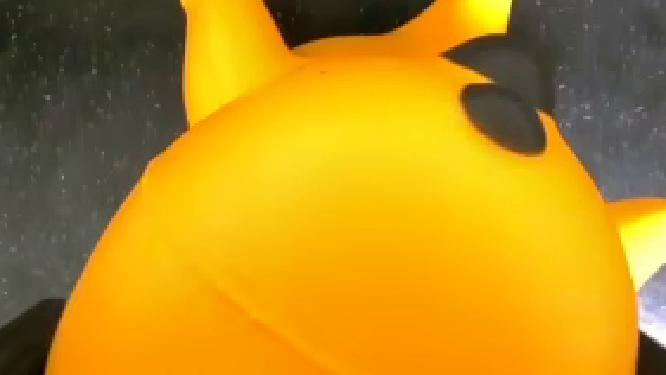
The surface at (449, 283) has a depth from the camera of 0.071 metres.
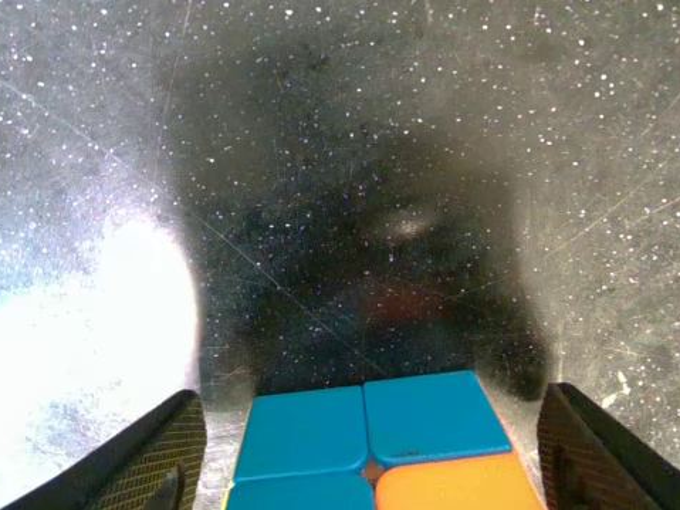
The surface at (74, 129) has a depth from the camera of 0.085 metres.
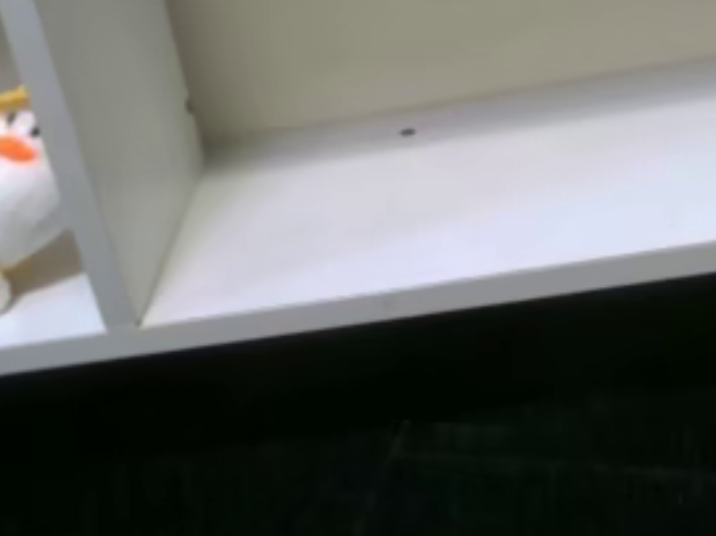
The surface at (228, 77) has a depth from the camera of 0.474 metres.
